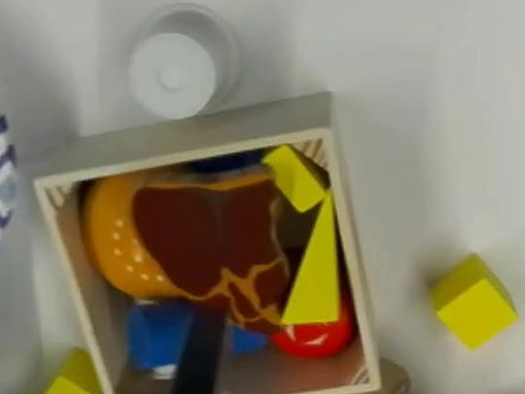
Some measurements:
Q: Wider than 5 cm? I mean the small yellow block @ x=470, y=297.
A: nope
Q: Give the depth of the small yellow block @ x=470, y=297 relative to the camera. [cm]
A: roughly 40.1 cm
